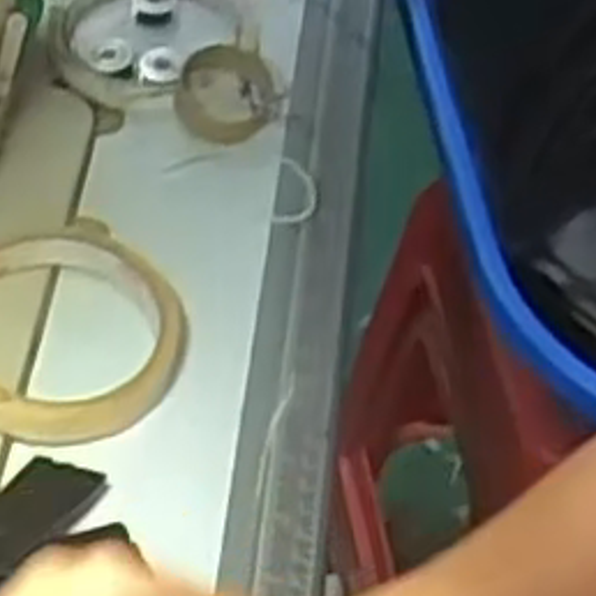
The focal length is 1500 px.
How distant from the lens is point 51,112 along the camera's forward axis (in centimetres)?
63.5

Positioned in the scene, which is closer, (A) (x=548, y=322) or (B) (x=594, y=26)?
(A) (x=548, y=322)

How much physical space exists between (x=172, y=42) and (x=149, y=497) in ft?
0.705

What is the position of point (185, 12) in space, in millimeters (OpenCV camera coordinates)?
(-51, -130, 683)

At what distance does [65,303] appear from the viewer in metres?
0.584

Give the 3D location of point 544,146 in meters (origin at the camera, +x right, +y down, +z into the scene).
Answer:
(0.128, -0.079, 0.805)

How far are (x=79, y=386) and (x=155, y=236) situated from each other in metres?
0.068

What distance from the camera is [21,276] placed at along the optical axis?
1.877 feet

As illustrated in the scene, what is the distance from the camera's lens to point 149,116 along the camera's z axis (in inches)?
25.06

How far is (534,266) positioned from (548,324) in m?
0.037

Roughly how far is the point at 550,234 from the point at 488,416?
0.413m

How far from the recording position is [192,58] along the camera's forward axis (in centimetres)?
64.0

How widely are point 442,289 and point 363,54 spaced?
14.85 inches

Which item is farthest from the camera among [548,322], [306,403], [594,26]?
[594,26]

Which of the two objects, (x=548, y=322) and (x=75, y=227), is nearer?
(x=75, y=227)

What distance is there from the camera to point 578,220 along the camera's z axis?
2.471 feet

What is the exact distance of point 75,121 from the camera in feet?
2.080

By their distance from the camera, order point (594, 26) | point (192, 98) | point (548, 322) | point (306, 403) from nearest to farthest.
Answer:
point (306, 403) → point (192, 98) → point (548, 322) → point (594, 26)

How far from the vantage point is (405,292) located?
3.432 ft

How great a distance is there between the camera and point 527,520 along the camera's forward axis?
0.407 m

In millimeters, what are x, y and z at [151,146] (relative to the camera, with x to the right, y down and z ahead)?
(-61, -63, 625)

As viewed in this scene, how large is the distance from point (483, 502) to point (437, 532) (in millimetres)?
293
